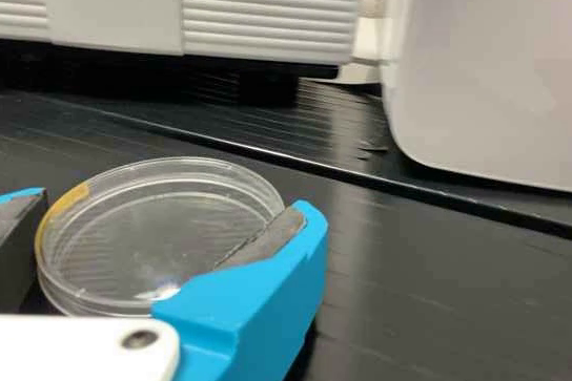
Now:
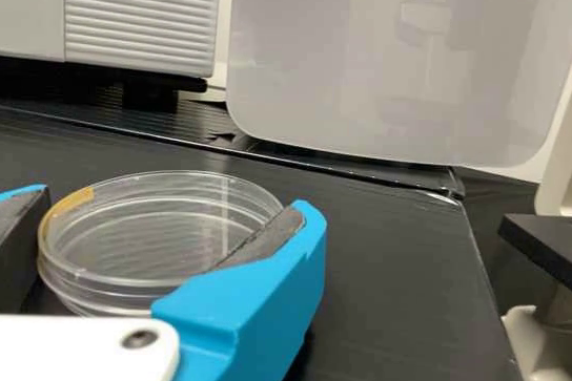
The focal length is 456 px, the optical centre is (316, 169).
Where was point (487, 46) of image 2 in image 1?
out of view
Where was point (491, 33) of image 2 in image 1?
out of view
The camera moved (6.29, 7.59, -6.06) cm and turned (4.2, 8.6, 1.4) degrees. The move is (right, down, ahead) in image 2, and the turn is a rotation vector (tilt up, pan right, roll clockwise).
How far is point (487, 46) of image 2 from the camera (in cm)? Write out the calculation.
In image 1: out of view, so can't triangulate
Estimated depth: about 25.7 cm
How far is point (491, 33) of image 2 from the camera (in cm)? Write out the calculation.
In image 1: out of view, so can't triangulate
Estimated depth: about 25.4 cm
